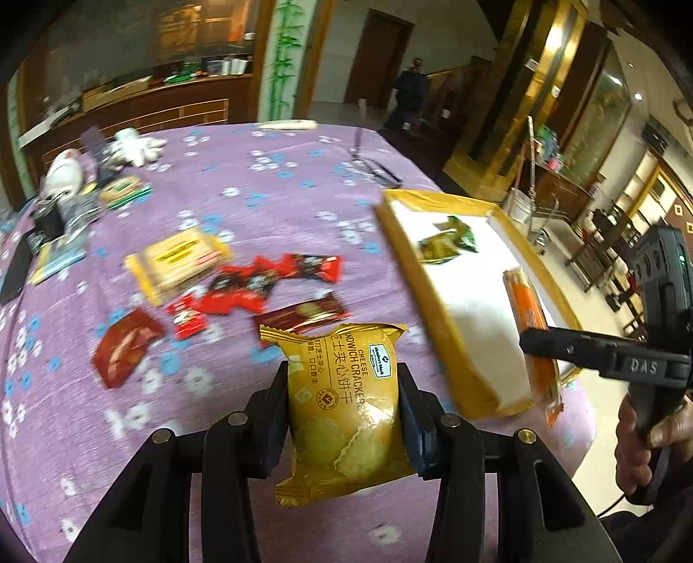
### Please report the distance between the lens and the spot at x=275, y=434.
The distance from the camera to the spot at x=275, y=434 is 3.1 inches.

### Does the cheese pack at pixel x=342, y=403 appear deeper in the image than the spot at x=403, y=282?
Nope.

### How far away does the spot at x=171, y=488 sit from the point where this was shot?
The spot at x=171, y=488 lies at roughly 1.8 inches from the camera.

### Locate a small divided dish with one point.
This image doesn't seem to have a small divided dish in it.

